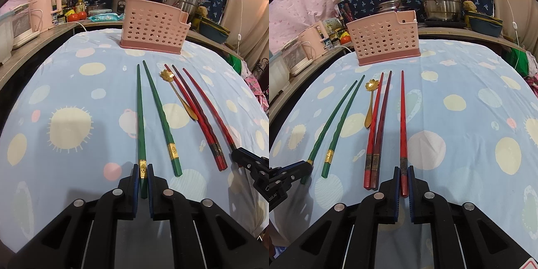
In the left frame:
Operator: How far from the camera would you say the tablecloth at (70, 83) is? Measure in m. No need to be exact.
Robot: Approximately 0.19 m.
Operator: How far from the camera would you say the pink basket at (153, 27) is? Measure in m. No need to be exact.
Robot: Approximately 0.24 m.
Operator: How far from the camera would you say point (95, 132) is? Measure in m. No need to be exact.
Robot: Approximately 0.15 m.
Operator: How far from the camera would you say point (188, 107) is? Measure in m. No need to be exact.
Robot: Approximately 0.19 m.
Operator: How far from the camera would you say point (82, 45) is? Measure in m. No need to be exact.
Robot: Approximately 0.28 m.
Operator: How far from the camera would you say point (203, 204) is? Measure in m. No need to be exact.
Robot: Approximately 0.06 m.
